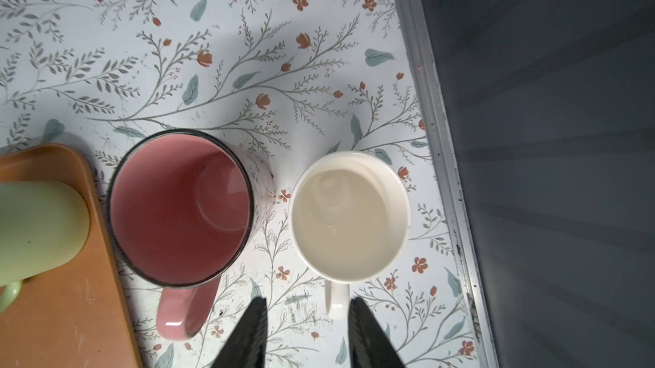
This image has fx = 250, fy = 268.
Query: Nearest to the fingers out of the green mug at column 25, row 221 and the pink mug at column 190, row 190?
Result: The pink mug.
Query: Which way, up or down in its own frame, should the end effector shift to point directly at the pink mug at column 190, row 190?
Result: Down.
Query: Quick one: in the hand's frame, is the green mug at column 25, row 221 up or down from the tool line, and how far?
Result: Down: 1.5 inches.
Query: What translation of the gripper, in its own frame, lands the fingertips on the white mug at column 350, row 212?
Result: Right: 1.5 inches, down: 2.3 inches, forward: 5.6 inches.
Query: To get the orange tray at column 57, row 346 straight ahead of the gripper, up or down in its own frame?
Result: Down.
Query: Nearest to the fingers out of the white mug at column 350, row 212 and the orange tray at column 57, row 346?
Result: The white mug.
